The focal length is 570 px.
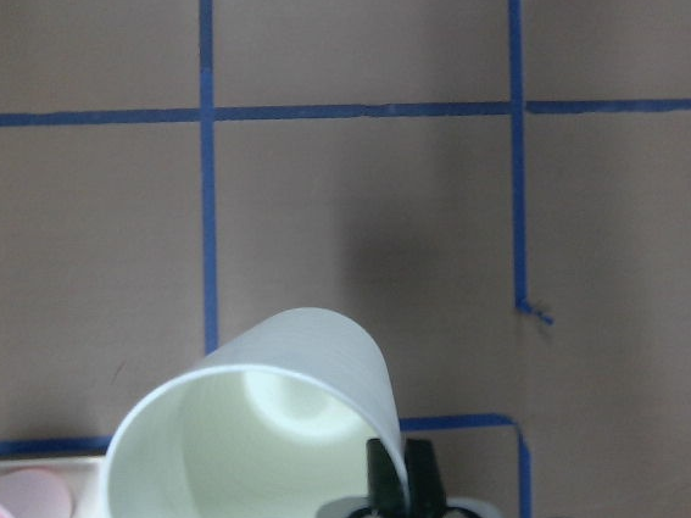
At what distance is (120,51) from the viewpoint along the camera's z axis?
0.438 metres

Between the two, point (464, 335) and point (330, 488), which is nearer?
point (330, 488)

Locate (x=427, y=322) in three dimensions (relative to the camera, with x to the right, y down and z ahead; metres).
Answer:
(0.064, 0.049, 0.437)

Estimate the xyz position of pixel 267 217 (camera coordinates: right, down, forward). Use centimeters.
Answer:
(-6.0, -3.2, 43.7)

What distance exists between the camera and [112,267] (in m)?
0.433

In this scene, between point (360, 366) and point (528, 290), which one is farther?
point (528, 290)

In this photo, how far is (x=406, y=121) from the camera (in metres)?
0.442

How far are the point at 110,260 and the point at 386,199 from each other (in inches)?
8.47

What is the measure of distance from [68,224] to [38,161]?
53 millimetres

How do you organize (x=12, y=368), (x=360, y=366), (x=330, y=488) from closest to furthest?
(x=360, y=366) → (x=330, y=488) → (x=12, y=368)

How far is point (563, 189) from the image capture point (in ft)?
1.454

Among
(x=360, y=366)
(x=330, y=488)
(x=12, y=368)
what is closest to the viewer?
(x=360, y=366)

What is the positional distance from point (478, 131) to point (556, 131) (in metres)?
0.063

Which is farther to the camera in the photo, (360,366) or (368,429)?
(368,429)

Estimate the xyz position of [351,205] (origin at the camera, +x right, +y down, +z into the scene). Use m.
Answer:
(0.005, -0.042, 0.439)

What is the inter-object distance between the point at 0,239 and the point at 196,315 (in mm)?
156

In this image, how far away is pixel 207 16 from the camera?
17.35 inches

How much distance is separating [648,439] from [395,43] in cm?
37.1

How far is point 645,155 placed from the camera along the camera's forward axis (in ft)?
1.462

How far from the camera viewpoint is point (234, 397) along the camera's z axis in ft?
0.695

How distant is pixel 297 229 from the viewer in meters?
0.437

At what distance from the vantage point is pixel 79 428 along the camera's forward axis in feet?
1.404

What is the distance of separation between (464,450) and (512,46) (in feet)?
1.047
